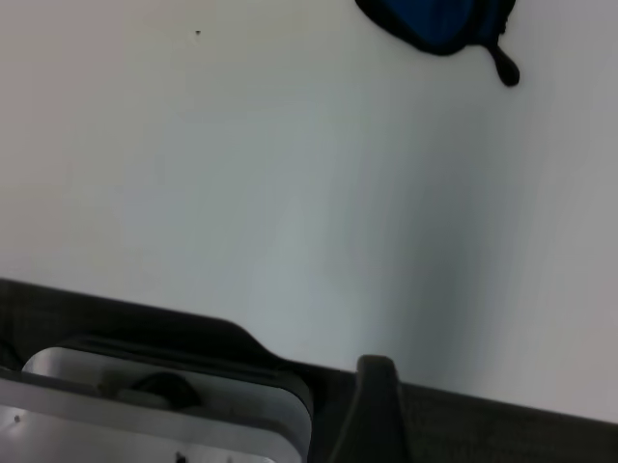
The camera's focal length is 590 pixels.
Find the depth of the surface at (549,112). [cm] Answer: 48.4 cm
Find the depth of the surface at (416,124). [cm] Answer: 48.9 cm
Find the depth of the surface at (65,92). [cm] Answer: 50.2 cm
